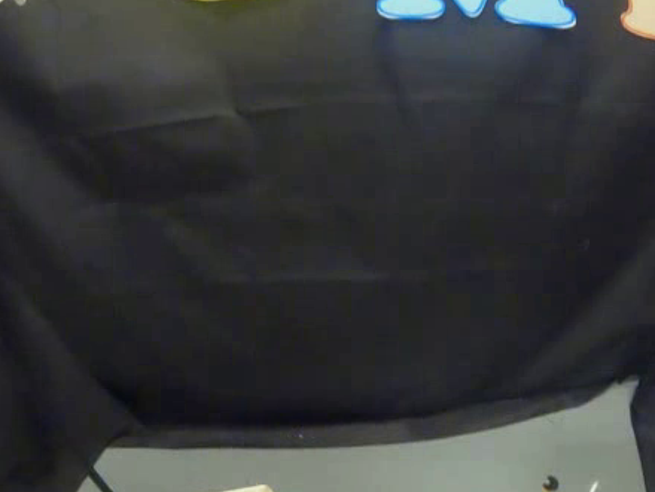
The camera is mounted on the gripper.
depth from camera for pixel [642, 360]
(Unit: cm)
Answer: 115.2 centimetres
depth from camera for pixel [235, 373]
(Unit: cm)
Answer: 111.7 centimetres
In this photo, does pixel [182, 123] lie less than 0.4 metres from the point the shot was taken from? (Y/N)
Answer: N
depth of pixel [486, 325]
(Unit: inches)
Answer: 42.5 inches
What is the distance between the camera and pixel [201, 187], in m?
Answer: 0.895 metres
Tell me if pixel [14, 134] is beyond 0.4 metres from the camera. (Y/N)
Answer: Y
